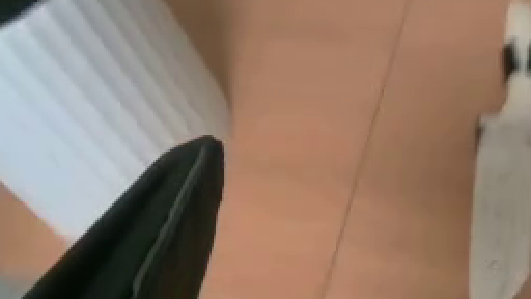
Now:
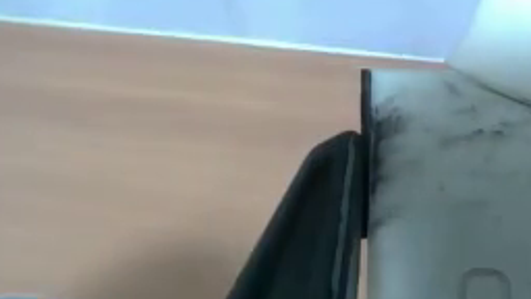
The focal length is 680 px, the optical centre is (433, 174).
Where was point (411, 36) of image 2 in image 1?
out of view
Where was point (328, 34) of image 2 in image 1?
out of view
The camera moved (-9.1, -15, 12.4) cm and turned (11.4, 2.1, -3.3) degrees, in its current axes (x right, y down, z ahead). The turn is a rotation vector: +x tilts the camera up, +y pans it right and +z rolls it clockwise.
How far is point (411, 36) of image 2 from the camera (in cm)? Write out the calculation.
Same point in image 1: out of view, so can't triangulate
Depth ≈ 62.9 cm
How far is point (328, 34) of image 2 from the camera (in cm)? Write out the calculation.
Same point in image 1: out of view, so can't triangulate
Depth ≈ 65.2 cm
